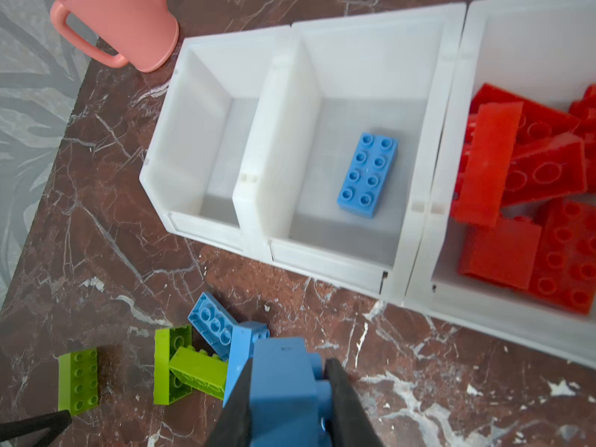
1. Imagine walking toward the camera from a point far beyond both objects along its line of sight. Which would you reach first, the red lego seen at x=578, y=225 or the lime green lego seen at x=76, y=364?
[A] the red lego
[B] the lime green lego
B
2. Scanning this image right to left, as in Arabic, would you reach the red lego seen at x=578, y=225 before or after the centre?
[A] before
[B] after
A
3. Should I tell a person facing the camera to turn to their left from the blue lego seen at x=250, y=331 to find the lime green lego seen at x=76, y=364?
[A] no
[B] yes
A
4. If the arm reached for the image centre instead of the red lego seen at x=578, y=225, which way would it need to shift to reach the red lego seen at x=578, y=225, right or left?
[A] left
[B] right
B
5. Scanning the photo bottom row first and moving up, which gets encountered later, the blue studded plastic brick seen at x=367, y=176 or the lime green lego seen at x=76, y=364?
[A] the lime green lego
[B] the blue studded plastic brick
B
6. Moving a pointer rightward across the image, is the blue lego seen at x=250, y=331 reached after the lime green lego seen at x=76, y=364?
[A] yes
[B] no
A
